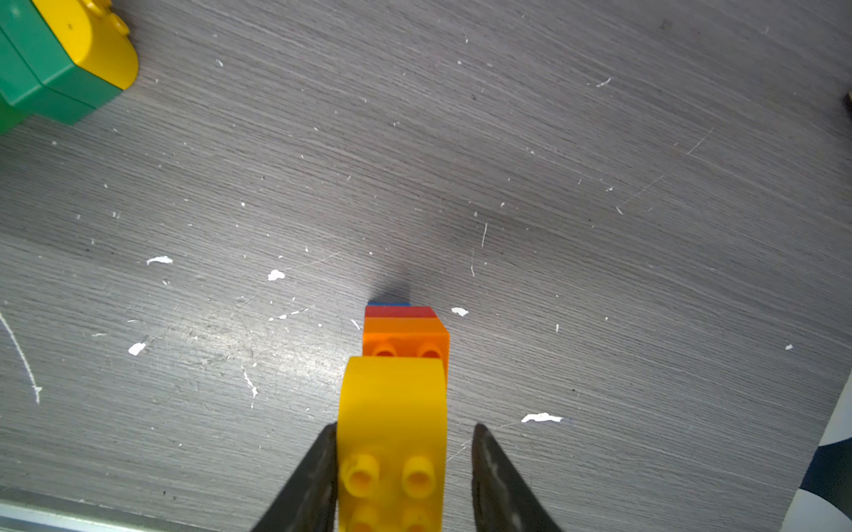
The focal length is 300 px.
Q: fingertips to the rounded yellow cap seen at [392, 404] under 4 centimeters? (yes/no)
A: yes
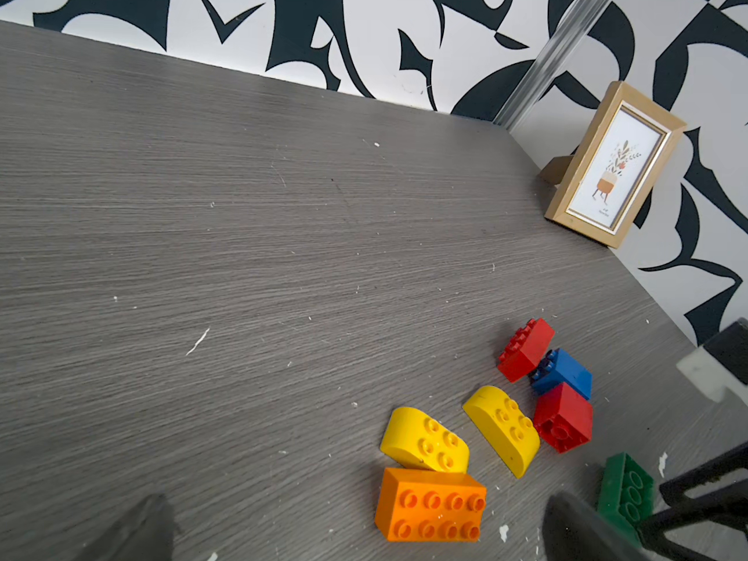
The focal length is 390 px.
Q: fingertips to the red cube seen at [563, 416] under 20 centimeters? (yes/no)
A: no
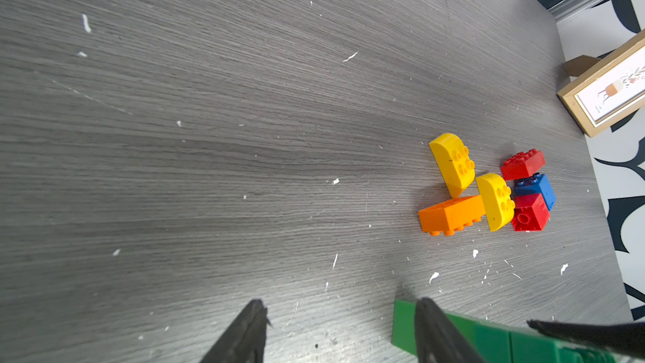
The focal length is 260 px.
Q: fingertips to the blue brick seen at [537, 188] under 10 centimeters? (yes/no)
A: no
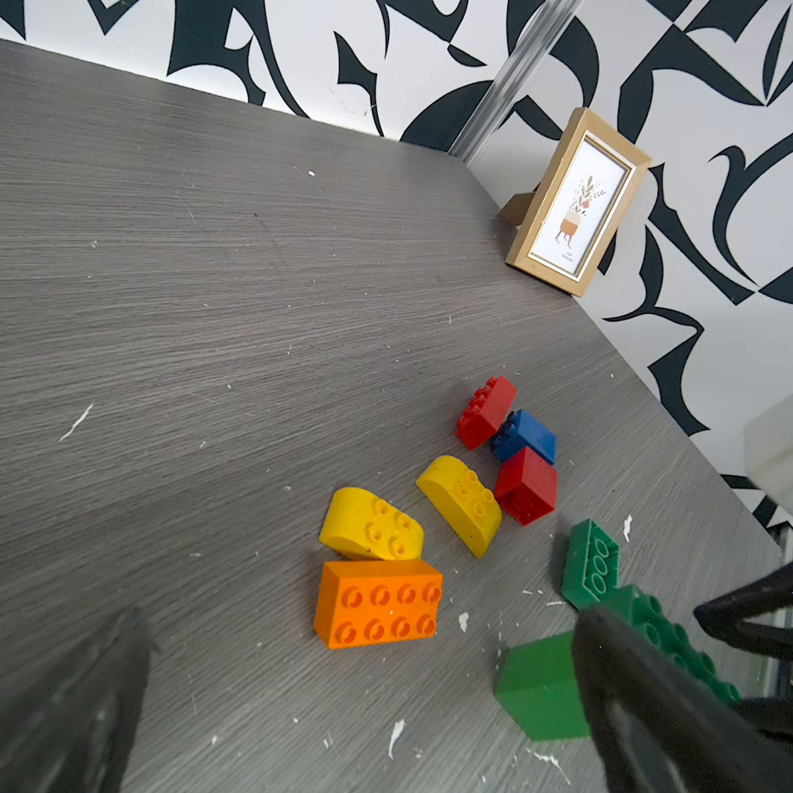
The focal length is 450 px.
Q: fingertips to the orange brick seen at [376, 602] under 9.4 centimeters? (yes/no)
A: no
